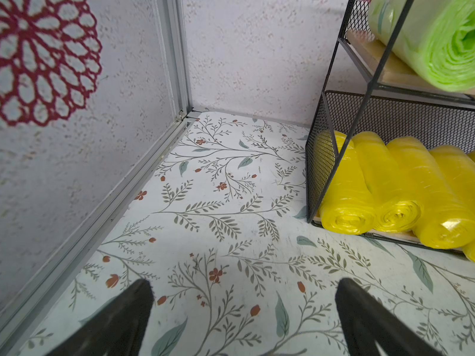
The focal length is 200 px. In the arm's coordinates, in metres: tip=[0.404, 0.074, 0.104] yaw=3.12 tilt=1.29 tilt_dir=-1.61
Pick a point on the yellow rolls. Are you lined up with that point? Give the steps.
Yellow rolls: at (441, 200)
Where the gripper would land if lowered vertically: (242, 337)
Offset right in the image ≈ 0.196 m
Offset up in the image ≈ 0.096 m
Image right, in the arm's axes = (cos(yaw), sin(yaw)) = (cos(3.12), sin(3.12)) = (-1.000, 0.022)
Image up, in the arm's axes = (-sin(yaw), cos(yaw)) = (-0.022, -1.000)
Move = offset right * image right + offset up * image up = 0.196 * (-1.000, 0.022) + 0.096 * (-0.022, -1.000) = (-0.198, -0.092) m
Target = tip + move = (0.404, 0.074) + (-0.198, -0.092) = (0.206, -0.018) m
Length of the move = sqrt((-0.198)^2 + (-0.092)^2) = 0.218 m
Lined up (within 0.02 m)? 0.218 >= 0.02, so no
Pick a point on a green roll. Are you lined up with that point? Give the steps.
Green roll: at (465, 40)
Where the gripper would land if lowered vertically: (242, 337)
Offset right in the image ≈ 0.113 m
Offset up in the image ≈ 0.090 m
Image right, in the arm's axes = (cos(yaw), sin(yaw)) = (cos(3.12), sin(3.12)) = (-1.000, 0.022)
Image up, in the arm's axes = (-sin(yaw), cos(yaw)) = (-0.022, -1.000)
Move = offset right * image right + offset up * image up = 0.113 * (-1.000, 0.022) + 0.090 * (-0.022, -1.000) = (-0.115, -0.088) m
Target = tip + move = (0.404, 0.074) + (-0.115, -0.088) = (0.289, -0.014) m
Length of the move = sqrt((-0.115)^2 + (-0.088)^2) = 0.145 m
Lined up (within 0.02 m)? 0.145 >= 0.02, so no
